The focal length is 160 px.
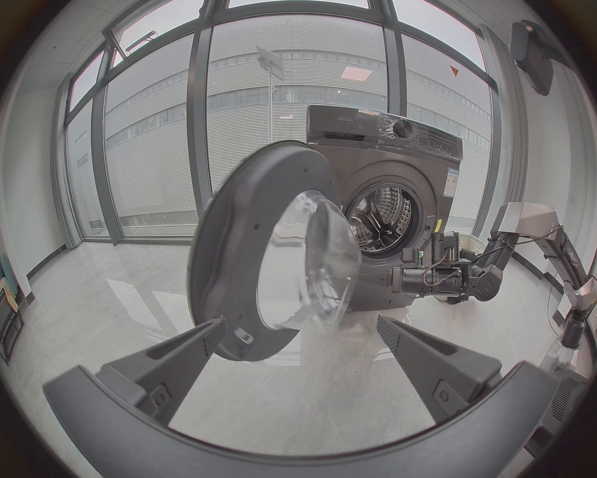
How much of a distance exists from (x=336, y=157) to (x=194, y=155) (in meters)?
1.075

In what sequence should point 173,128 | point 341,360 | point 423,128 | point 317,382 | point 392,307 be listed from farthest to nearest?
point 173,128, point 392,307, point 341,360, point 317,382, point 423,128

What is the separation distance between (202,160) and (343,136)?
112.5 cm

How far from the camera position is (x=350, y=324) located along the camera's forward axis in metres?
0.688

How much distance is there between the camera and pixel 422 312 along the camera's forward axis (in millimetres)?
700

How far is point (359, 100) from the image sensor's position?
90.8cm

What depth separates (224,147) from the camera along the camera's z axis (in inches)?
42.71

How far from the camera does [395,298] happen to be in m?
0.697

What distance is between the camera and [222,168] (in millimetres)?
1155

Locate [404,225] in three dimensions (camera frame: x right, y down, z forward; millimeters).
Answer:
(460, -60, 622)

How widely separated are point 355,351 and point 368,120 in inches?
32.63

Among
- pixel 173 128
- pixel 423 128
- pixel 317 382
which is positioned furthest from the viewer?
pixel 173 128

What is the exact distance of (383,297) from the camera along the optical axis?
2.275 ft

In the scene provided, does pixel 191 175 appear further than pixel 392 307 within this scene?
Yes

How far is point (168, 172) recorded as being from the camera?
1.115 meters

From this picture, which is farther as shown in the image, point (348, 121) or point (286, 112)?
point (286, 112)

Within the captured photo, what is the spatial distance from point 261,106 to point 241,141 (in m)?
0.300

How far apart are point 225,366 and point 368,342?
0.595m

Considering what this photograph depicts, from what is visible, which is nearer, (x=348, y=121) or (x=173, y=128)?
(x=348, y=121)

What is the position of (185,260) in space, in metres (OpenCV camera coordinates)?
(-0.908, 0.170, 1.144)

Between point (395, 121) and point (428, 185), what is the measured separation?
253 mm

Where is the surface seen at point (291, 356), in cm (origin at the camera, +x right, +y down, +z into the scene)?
(-2.8, 46.2, 55.3)

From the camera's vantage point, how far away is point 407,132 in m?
0.381
